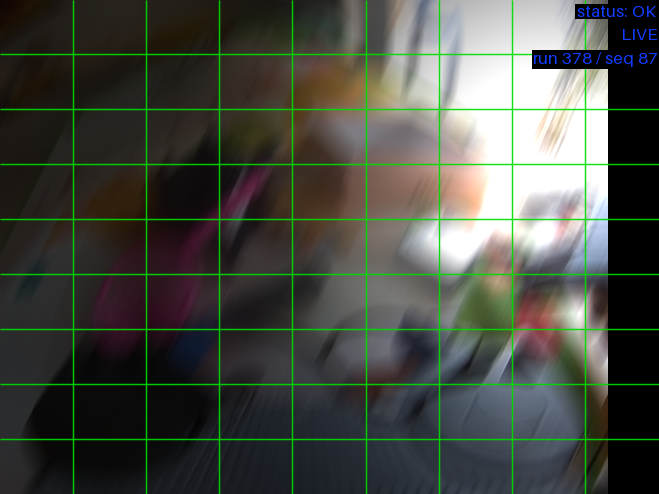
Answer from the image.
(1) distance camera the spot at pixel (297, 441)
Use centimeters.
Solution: Looks like 4.9 centimetres.
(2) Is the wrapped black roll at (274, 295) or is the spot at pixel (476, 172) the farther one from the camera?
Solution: The spot at pixel (476, 172) is more distant.
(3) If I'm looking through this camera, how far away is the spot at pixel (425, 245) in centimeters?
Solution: Maybe 22.6 centimetres.
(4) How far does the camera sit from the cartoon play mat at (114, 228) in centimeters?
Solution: 26.1 centimetres, roughly.
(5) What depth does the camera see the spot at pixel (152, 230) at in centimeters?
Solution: About 26.3 centimetres.
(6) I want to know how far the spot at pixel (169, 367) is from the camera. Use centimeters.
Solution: 7.4 centimetres or so.
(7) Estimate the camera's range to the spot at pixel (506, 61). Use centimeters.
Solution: Depth: 157.1 centimetres.
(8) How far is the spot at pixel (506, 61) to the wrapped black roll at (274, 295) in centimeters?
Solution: I'd say 282.0 centimetres.
